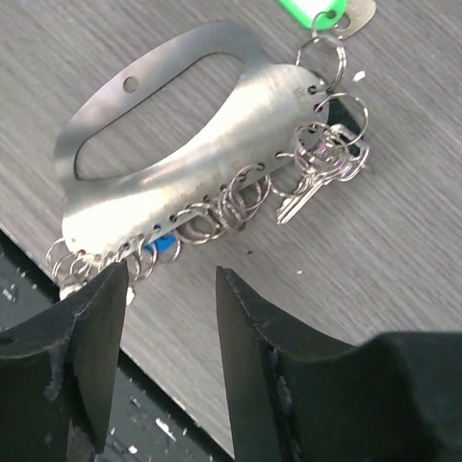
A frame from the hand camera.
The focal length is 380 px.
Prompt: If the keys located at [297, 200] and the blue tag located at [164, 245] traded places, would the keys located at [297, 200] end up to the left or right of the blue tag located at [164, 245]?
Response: left

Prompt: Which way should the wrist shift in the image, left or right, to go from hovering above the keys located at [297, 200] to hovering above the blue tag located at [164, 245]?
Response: left

